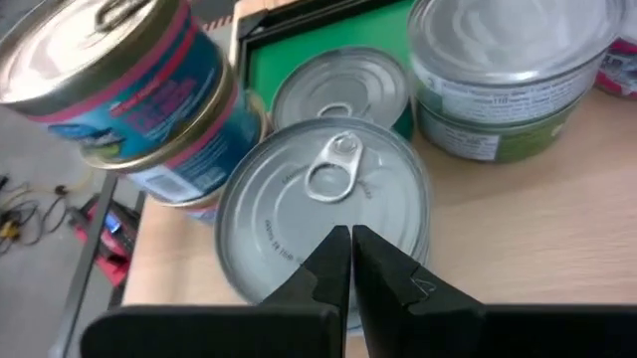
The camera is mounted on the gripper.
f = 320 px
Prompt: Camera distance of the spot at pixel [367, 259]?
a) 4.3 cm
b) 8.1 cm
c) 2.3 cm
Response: b)

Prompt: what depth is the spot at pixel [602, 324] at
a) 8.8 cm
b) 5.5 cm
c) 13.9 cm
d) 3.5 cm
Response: d)

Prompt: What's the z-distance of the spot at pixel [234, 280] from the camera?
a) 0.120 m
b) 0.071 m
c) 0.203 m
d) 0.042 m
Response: a)

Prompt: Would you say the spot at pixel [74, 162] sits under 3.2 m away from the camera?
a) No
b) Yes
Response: b)

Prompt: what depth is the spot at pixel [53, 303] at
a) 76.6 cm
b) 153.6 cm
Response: b)

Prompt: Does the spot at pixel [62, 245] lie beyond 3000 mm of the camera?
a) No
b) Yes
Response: a)

